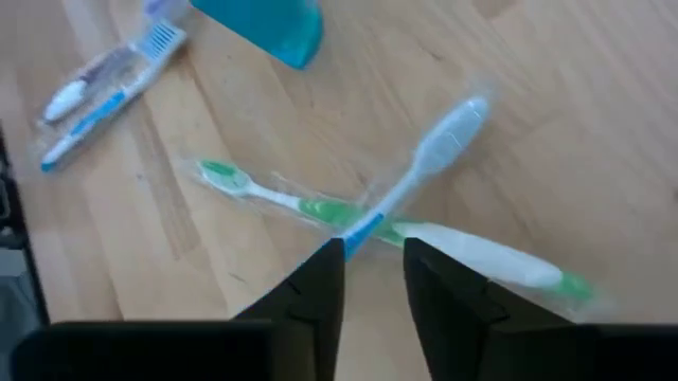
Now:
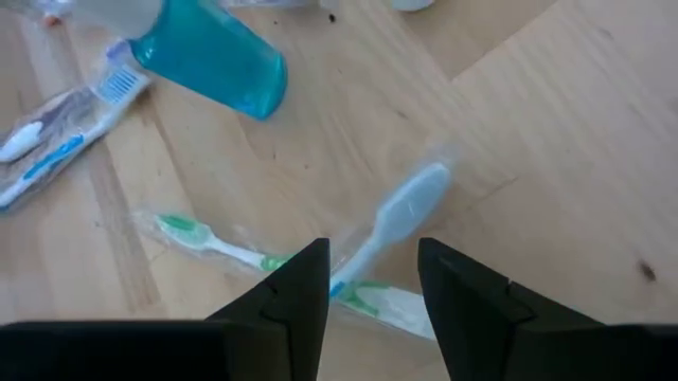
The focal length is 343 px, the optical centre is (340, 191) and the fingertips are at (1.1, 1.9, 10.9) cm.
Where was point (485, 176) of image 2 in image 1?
[522, 115]
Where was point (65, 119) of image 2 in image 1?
[107, 76]
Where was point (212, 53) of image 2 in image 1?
out of view
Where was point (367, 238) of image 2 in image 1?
[404, 174]
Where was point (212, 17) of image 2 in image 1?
out of view
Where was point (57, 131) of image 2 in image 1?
[100, 89]
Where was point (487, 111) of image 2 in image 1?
[526, 49]
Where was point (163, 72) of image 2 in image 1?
[210, 12]
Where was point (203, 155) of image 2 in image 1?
[241, 105]
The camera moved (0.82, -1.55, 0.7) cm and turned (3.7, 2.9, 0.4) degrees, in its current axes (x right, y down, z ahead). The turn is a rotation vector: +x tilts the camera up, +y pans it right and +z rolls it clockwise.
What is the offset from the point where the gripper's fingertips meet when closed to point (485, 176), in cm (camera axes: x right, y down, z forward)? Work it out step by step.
In image 1: (522, 115)
Lens distortion: small
With the camera's turn undone = (522, 115) rotated by (-3.7, -2.9, -0.4) degrees = (498, 138)
Shift in y = 138 − 176 = -38 px
Pixels from centre = 138 − 191 = -53 px
Depth = (focal length × move down − pixels from centre × move ahead) ÷ shift = (343 × (-1.55) − (-53) × 0.7) ÷ (-38) = (-531.65 − (-37.1)) ÷ (-38) = -494.55 ÷ (-38) = 13.0 cm
Right of the camera = (x − centre x) × depth ÷ focal length = (485 − 340) × 13.0 ÷ 343 = 5.5 cm
Down from the camera = (y − centre y) × depth ÷ focal length = (176 − 191) × 13.0 ÷ 343 = -0.6 cm
Offset = (right, down, depth) − fingertips = (5.5, -0.6, 13.0) − (1.1, 1.9, 10.9) = (4.4, -2.5, 2.1) cm
Is that point where the fingertips would close? no
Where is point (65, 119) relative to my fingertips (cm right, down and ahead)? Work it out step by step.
In image 1: (107, 76)
Lens distortion: small
With the camera's turn undone = (107, 76) rotated by (-3.7, -2.9, -0.4) degrees = (85, 98)
Shift in y = 98 − 119 = -21 px
Pixels from centre = 98 − 191 = -93 px
Depth = (focal length × move down − pixels from centre × move ahead) ÷ shift = (343 × (-1.55) − (-93) × 0.7) ÷ (-21) = (-531.65 − (-65.1)) ÷ (-21) = -466.55 ÷ (-21) = 22.2 cm
Right of the camera ≈ -18.0 cm
Down from the camera ≈ -4.8 cm
Offset = (right, down, depth) − fingertips = (-18.0, -4.8, 22.2) − (1.1, 1.9, 10.9) = (-19.1, -6.7, 11.3) cm
Is that point where the fingertips would close? no
